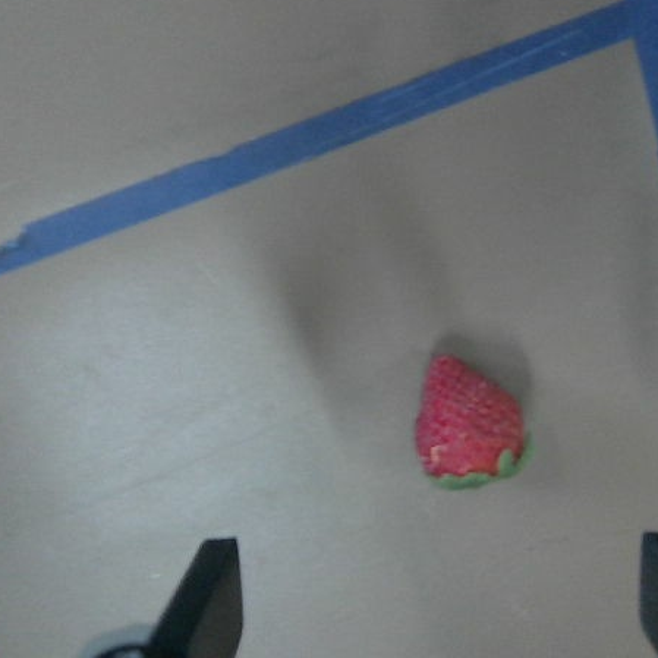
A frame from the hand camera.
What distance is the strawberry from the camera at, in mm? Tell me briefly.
Somewhere near 174 millimetres.

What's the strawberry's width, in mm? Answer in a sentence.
I'd put it at 28 millimetres.

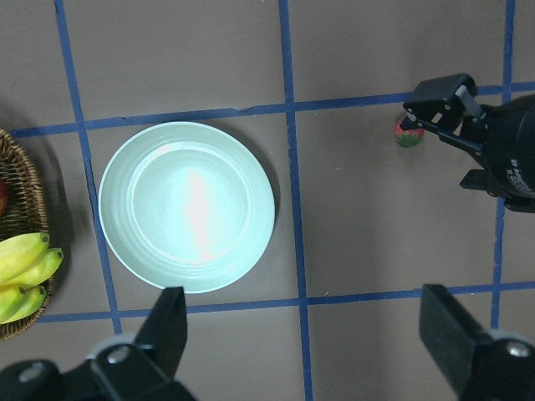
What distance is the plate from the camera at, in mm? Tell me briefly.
Somewhere near 456 millimetres.

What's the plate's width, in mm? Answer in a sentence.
I'd put it at 197 millimetres.

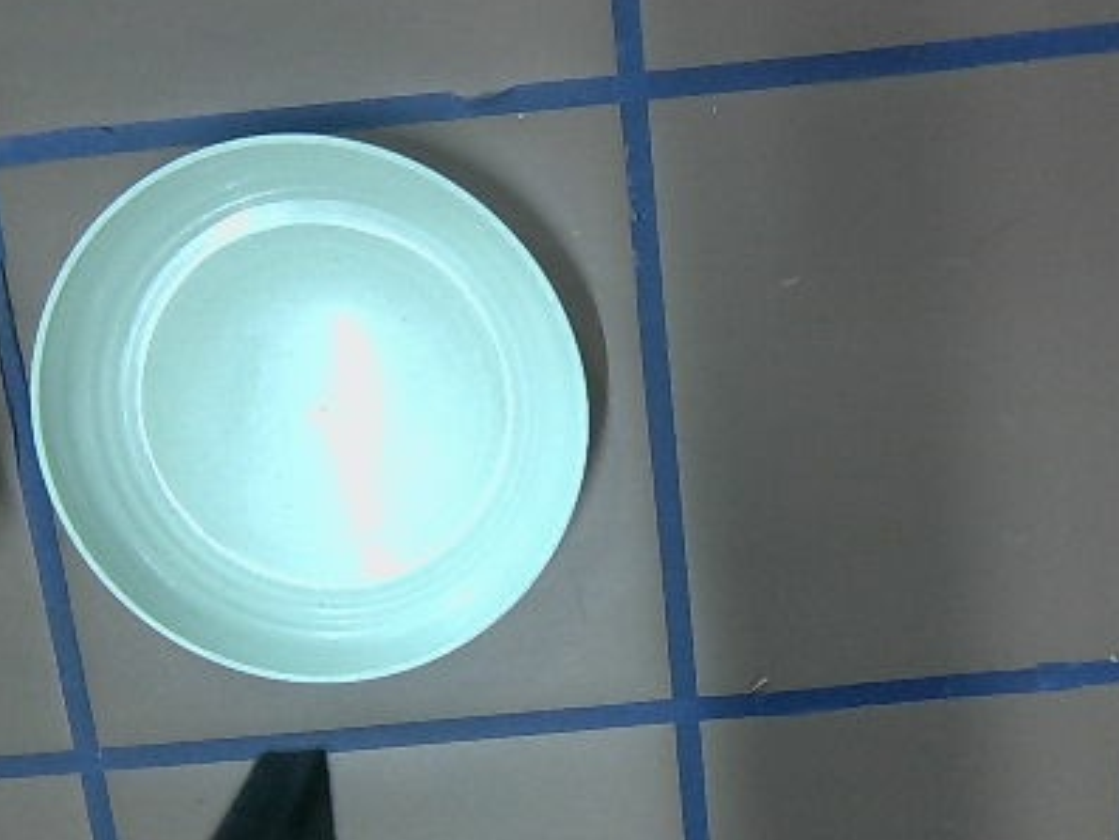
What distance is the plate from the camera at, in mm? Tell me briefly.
Somewhere near 485 millimetres.

